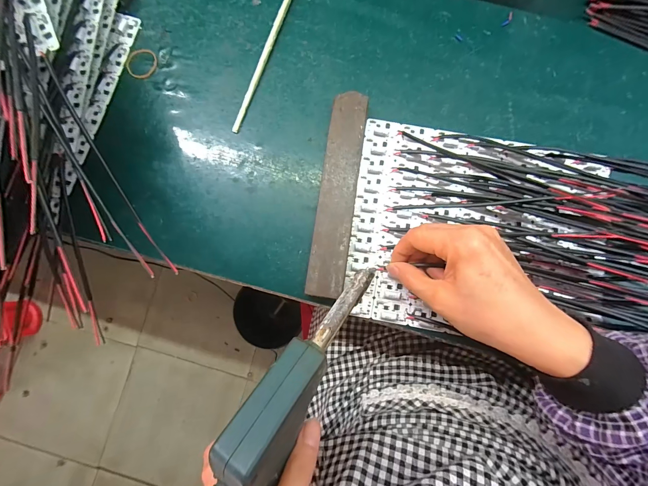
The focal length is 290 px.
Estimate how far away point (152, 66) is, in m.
0.310
